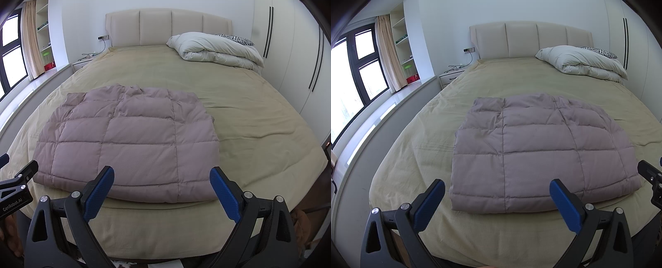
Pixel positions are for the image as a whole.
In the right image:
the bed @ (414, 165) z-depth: 12.5 inches
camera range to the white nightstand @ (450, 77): 61.5 inches
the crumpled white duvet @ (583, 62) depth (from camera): 27.0 inches
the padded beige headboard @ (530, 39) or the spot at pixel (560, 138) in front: the spot at pixel (560, 138)
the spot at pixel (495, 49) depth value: 54.7 inches
